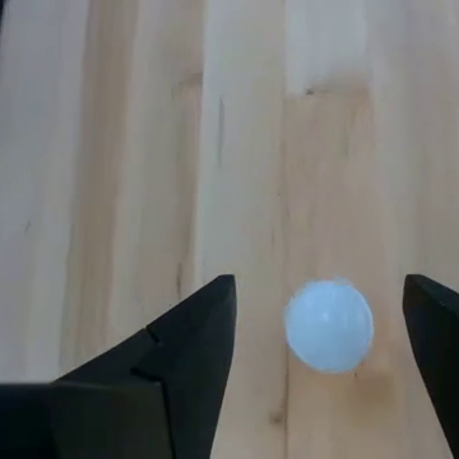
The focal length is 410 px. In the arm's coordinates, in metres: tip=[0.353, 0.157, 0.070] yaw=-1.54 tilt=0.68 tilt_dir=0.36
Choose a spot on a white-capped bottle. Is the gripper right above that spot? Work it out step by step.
White-capped bottle: pixel (329, 327)
Going straight down, the gripper lands at: (338, 300)
Gap right in the picture ~ -0.002 m
Gap up in the picture ~ -0.008 m
Picture right, in the arm's axes = (cos(yaw), sin(yaw)) = (cos(-1.54), sin(-1.54)) = (0.031, -1.000)
Picture up, in the arm's axes = (-sin(yaw), cos(yaw)) = (1.000, 0.031)
Move = gap right * picture right + gap up * picture up = -0.002 * (0.031, -1.000) + (-0.008) * (1.000, 0.031) = (-0.008, 0.002) m
Target = tip + move = (0.353, 0.157) + (-0.008, 0.002) = (0.345, 0.159) m
Distance to move = sqrt((-0.008)**2 + 0.002**2) = 0.008 m
Lined up (within 0.02 m)? 0.008 < 0.02, so yes
